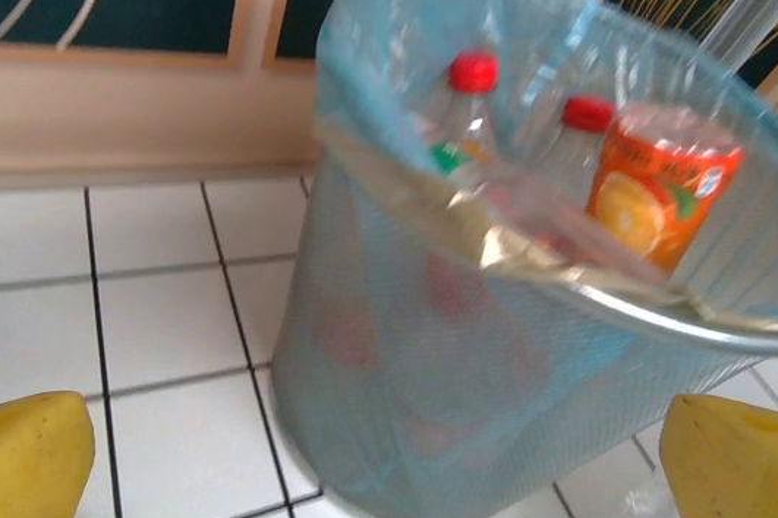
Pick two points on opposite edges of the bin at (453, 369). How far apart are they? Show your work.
Real size ≈ 29.0 cm
Edge pixels: (536, 488), (605, 4)
Apparent size = √((605 − 536)² + (488 − 4)²) = 489 px
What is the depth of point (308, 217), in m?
0.30
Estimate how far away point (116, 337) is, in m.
0.42
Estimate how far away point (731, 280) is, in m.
0.30
